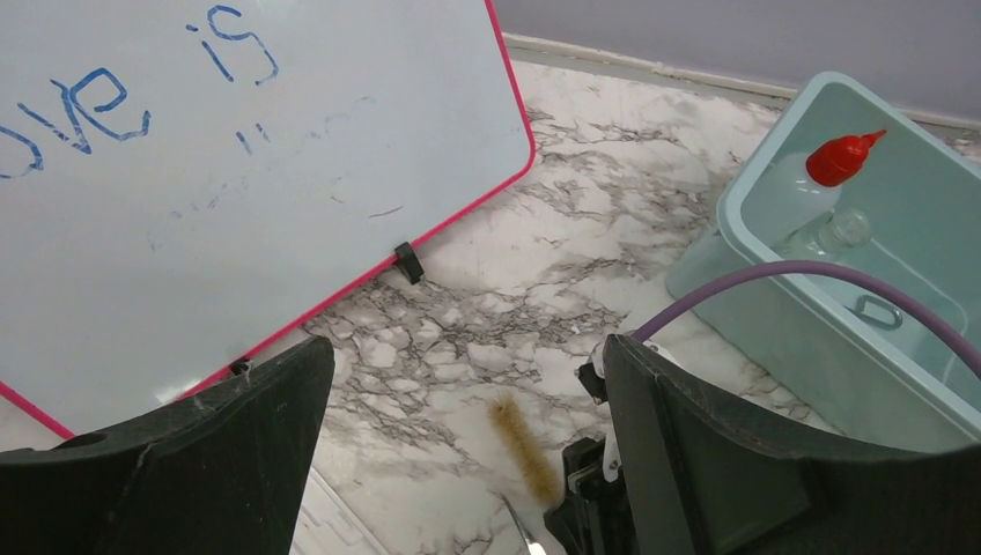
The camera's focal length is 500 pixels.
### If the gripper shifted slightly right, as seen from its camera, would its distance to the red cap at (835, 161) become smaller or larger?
Smaller.

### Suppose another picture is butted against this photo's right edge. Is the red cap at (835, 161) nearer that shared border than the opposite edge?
Yes.

